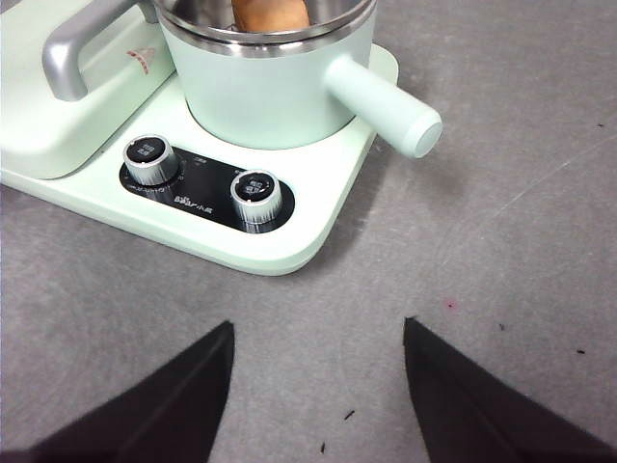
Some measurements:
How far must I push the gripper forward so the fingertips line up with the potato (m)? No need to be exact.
0.23

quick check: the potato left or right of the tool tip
left

